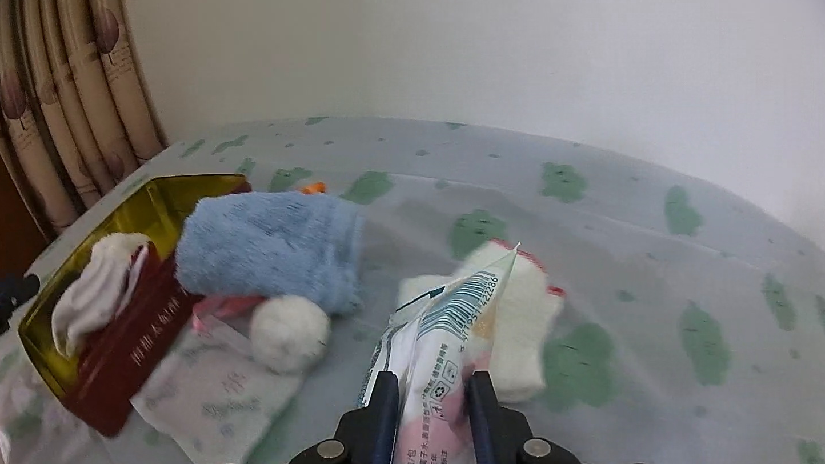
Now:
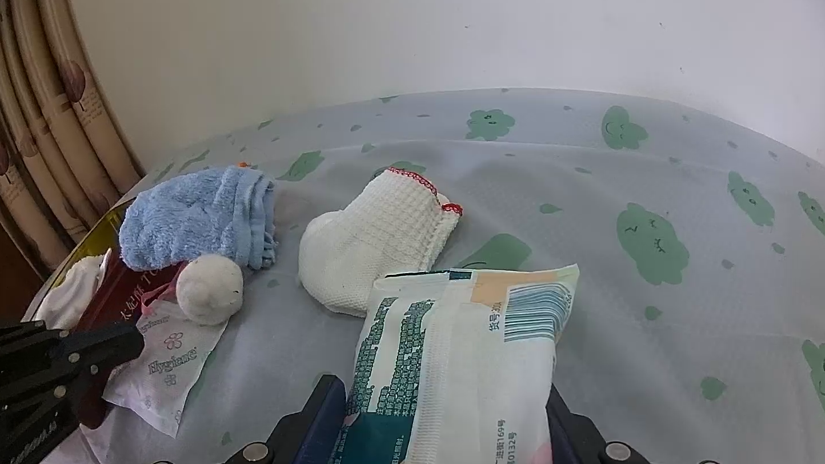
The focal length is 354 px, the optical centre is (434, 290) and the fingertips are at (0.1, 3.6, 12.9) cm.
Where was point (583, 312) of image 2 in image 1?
[652, 407]
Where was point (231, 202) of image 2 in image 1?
[323, 240]
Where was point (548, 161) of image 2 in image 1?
[623, 241]
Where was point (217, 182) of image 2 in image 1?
[305, 212]
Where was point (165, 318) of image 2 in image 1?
[223, 346]
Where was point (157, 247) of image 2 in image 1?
[231, 279]
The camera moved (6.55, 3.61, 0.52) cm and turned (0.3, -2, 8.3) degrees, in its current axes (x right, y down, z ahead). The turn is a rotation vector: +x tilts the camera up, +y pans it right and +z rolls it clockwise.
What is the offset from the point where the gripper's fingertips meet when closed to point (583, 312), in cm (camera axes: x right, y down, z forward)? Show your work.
Match in image 1: (652, 407)
Lens distortion: too large to triangulate
Estimated depth ≈ 14.9 cm
Right of the camera ≈ 6.7 cm
Down from the camera ≈ 1.0 cm
Offset = (right, down, depth) − fingertips = (6.7, 1.0, 14.9) − (0.1, 3.6, 12.9) = (6.6, -2.6, 2.0) cm
Between the fingers? no
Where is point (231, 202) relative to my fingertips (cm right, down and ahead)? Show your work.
Match in image 1: (323, 240)
Lens distortion: too large to triangulate
Estimated depth ≈ 18.7 cm
Right of the camera ≈ -12.4 cm
Down from the camera ≈ -5.4 cm
Offset = (right, down, depth) − fingertips = (-12.4, -5.4, 18.7) − (0.1, 3.6, 12.9) = (-12.5, -9.0, 5.8) cm
Between the fingers? no
